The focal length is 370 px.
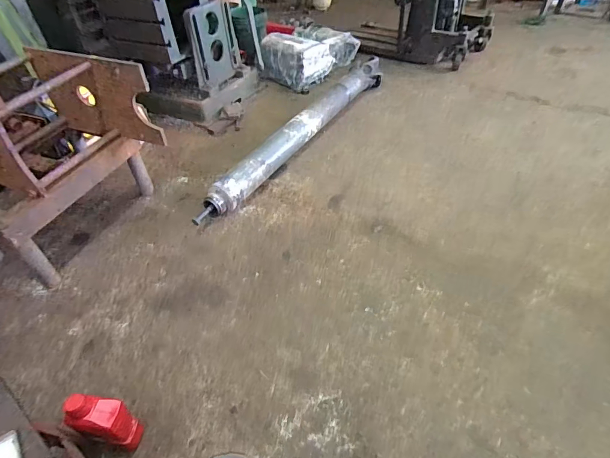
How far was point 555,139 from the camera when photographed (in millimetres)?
1780

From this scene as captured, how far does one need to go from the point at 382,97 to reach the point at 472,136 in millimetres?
635

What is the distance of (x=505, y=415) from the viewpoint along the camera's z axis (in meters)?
0.915

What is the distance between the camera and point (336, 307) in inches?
45.77

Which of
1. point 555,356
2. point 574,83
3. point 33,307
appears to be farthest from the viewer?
point 574,83

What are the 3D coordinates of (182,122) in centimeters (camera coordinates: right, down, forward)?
(-70.2, -60.6, 210.4)

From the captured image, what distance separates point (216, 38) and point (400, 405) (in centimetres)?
194.9

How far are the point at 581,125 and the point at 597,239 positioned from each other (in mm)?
818

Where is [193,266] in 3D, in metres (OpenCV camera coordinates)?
(-0.400, 0.136, 1.294)

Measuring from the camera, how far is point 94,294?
46.75 inches

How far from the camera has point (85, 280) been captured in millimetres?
1226

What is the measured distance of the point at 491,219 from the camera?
1.394 meters

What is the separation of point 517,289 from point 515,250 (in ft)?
0.559

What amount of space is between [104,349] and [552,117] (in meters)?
2.198

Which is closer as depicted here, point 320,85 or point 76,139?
point 76,139

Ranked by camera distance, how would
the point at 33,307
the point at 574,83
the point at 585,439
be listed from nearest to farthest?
the point at 585,439, the point at 33,307, the point at 574,83

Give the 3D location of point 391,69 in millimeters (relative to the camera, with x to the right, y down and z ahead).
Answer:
(573, -1054, 2473)

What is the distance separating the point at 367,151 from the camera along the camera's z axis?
1.823 metres

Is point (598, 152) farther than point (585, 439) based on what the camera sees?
Yes

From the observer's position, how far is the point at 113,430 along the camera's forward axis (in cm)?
78.0

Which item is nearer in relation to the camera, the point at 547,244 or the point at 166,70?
the point at 547,244

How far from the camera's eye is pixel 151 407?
94.3 centimetres

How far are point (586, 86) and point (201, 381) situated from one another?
2.564 m
